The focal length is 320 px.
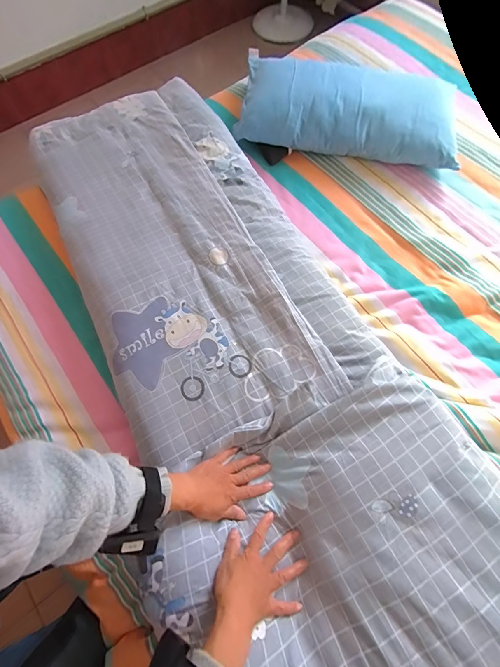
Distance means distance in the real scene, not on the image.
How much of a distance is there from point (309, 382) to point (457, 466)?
24.2 cm

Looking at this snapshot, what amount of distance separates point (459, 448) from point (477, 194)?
2.415 ft

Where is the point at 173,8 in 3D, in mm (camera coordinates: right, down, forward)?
(-471, -1990, 1971)

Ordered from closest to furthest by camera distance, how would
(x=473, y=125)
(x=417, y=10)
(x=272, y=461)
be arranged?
(x=272, y=461)
(x=473, y=125)
(x=417, y=10)

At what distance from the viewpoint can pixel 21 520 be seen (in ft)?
0.818

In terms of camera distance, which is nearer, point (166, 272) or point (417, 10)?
point (166, 272)

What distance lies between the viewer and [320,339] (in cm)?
60.9

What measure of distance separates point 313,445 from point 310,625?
0.746ft

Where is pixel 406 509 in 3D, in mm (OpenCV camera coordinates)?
(219, 245, 449)

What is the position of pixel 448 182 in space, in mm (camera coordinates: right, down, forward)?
(549, -418, 888)

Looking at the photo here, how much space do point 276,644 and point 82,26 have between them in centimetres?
247.7

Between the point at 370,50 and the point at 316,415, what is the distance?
1.354 meters

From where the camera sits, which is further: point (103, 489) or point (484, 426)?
point (484, 426)

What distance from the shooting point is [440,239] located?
0.825 meters

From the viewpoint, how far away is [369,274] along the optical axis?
80.1 centimetres

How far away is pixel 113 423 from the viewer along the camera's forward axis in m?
0.684

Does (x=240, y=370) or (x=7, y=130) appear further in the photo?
(x=7, y=130)

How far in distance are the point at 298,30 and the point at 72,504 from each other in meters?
2.872

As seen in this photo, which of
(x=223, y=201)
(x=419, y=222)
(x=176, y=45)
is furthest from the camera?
(x=176, y=45)

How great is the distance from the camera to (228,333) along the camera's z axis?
0.628 metres

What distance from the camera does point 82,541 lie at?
316 millimetres

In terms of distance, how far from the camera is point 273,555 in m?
0.458

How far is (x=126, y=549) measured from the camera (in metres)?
0.381
